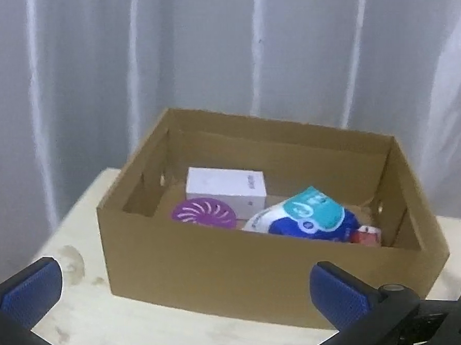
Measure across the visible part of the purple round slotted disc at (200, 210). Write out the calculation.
Actual size ≈ 6.3 cm
Endpoints: (175, 207), (236, 216)
Size in pixels = √((236 - 175)² + (216 - 207)²) = 62 px
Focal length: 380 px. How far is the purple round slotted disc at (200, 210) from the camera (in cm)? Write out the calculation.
Distance = focal length · actual size / size in pixels = 380 · 6.3 / 62 = 38.6 cm
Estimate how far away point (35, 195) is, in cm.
62.3
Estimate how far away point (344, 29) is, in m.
0.46
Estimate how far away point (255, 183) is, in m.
0.43
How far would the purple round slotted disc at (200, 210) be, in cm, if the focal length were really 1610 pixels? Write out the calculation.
Distance = focal length · actual size / size in pixels = 1610 · 6.3 / 62 = 163.6 cm
